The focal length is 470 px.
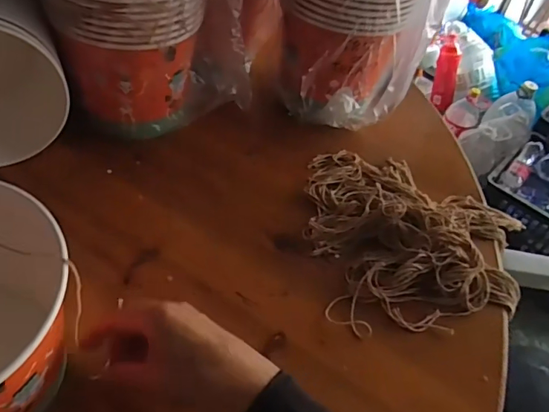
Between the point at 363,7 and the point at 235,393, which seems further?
the point at 363,7

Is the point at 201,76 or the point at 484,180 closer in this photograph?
the point at 201,76

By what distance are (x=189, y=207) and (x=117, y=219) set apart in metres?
0.076

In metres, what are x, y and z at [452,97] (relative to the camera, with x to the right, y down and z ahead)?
(0.703, -0.431, 1.918)

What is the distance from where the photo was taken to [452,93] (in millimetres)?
1918

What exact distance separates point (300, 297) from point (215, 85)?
0.278m

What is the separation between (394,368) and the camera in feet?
1.367

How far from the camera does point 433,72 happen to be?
1.933m

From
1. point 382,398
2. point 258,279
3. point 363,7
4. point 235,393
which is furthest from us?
point 363,7

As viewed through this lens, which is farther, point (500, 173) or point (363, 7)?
point (500, 173)

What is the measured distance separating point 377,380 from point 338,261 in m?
0.124

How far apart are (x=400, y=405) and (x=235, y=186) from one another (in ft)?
0.903

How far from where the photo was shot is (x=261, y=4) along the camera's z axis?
61.3 cm

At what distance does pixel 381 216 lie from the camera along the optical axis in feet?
1.649

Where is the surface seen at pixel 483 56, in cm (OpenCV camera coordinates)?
(82.9, -59.4, 194.0)

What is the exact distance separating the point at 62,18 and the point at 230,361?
36.9 cm

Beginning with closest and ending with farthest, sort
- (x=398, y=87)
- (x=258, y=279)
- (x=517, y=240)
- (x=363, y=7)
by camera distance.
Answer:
(x=258, y=279)
(x=363, y=7)
(x=398, y=87)
(x=517, y=240)

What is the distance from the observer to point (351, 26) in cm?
51.8

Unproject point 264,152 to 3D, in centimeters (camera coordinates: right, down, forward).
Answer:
(-1.2, -6.5, 57.9)

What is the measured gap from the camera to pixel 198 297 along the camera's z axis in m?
0.435

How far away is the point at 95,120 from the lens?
56.1cm

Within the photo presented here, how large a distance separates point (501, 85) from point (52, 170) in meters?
1.850

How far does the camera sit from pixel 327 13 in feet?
1.688
